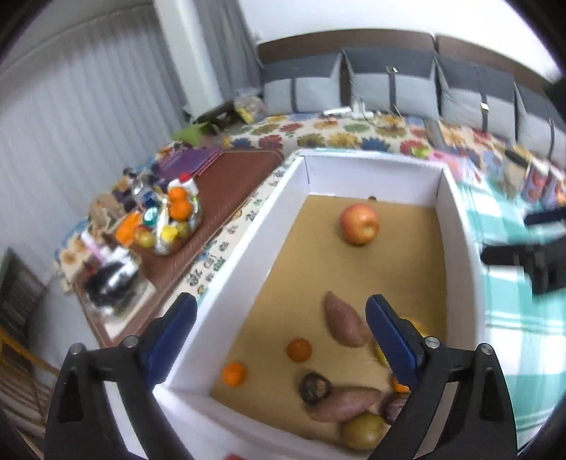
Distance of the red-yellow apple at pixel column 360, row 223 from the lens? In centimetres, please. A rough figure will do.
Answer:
32 centimetres.
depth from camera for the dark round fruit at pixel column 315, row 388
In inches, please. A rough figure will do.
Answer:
8 inches.
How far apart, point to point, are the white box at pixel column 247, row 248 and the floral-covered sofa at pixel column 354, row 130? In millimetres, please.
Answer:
901 millimetres.
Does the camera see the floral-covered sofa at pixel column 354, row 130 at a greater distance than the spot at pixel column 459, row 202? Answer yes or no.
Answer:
Yes.
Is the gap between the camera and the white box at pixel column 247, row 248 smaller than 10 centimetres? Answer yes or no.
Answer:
No.
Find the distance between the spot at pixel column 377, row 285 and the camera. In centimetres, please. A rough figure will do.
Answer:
30 centimetres.
